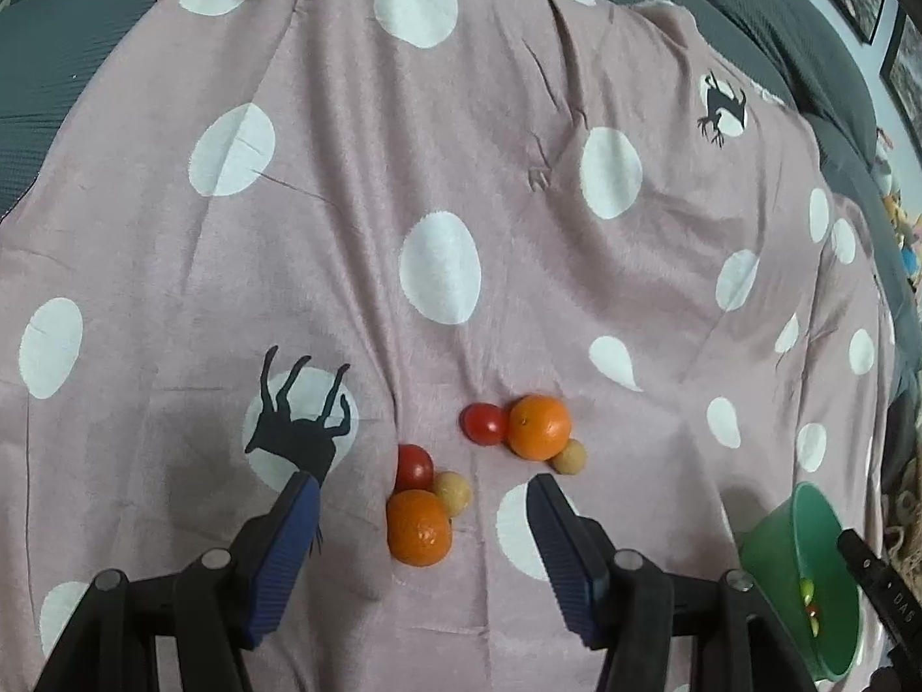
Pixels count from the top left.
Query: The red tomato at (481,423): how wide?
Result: 32 millimeters
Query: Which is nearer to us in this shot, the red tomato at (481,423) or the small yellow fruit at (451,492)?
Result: the small yellow fruit
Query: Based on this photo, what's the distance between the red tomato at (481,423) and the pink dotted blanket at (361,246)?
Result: 137 millimeters
